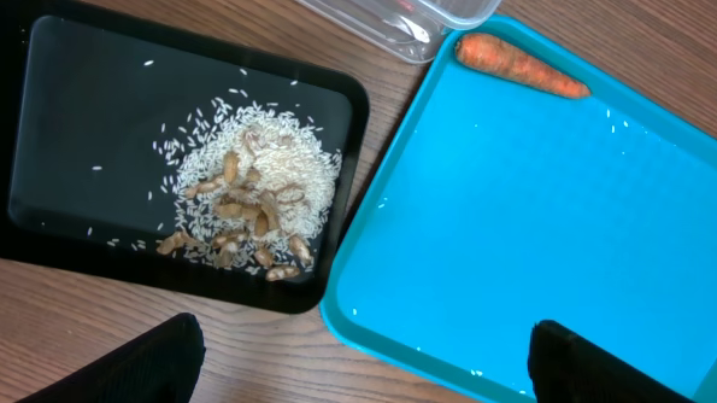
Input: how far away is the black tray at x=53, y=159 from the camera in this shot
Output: 30.9 centimeters
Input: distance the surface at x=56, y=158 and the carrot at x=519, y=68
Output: 37.0 centimeters
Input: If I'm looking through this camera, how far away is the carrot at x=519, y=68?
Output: 30.0 centimeters
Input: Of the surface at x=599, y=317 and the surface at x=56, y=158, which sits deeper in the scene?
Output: The surface at x=599, y=317
